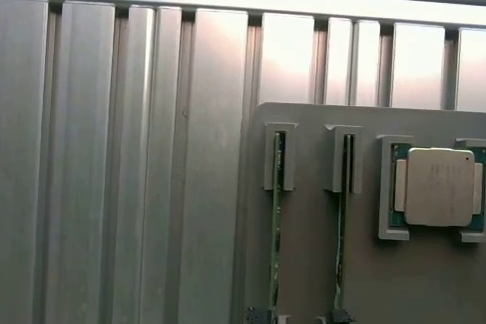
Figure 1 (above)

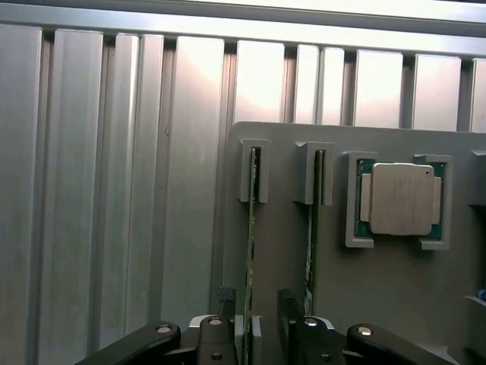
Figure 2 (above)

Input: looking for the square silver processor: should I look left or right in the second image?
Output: Right
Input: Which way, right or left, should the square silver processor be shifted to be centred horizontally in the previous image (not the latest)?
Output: Left
